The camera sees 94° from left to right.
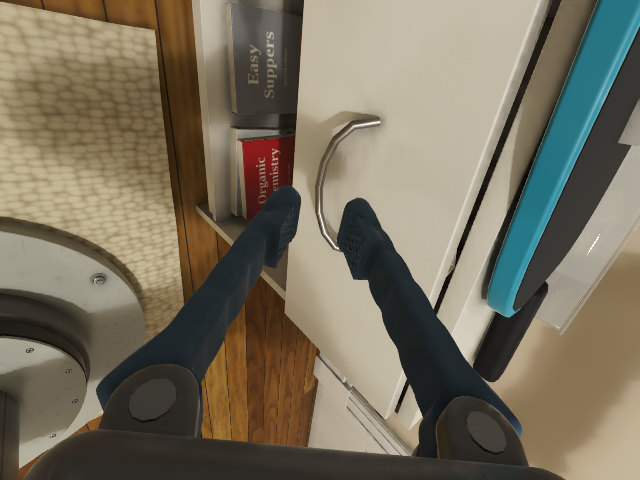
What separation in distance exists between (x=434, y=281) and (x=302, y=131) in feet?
0.588

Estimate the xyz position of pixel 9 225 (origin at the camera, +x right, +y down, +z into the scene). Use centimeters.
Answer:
(-47.3, -2.2, 45.0)

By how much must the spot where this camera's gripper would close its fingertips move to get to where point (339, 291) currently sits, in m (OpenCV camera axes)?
(0.020, 0.065, 0.120)

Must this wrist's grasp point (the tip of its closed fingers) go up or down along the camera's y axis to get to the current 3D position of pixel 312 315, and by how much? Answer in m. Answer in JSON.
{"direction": "down", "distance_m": 0.102}

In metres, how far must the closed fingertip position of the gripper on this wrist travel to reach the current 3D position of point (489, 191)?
0.103

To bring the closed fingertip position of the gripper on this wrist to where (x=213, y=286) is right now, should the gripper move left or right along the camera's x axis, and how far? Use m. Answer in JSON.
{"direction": "left", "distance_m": 0.036}

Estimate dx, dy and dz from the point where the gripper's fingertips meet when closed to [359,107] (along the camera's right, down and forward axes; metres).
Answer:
(0.030, -0.086, 0.046)

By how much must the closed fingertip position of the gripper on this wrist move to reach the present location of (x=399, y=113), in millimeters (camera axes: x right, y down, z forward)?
(53, -71, 22)

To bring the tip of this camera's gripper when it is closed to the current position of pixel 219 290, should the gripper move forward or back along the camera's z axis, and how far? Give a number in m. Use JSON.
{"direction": "back", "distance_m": 0.078}

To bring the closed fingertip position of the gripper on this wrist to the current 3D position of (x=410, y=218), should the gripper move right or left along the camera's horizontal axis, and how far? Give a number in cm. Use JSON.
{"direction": "right", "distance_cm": 6.5}

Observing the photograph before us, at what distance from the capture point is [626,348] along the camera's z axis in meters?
0.507

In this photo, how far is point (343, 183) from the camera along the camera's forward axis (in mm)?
255

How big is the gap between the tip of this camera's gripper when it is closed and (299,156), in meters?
0.137

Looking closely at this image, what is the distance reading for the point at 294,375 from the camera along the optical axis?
4.089ft

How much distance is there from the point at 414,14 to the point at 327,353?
0.317m

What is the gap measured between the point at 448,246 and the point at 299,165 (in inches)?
6.56

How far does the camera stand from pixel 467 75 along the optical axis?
161 mm

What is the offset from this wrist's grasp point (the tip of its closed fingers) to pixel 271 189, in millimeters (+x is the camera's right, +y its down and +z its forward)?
(-94, -84, 396)

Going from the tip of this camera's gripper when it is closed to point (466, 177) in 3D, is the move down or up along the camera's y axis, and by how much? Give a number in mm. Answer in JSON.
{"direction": "up", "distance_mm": 23}

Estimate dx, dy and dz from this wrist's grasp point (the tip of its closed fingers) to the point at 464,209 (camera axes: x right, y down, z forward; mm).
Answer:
(89, -5, 5)
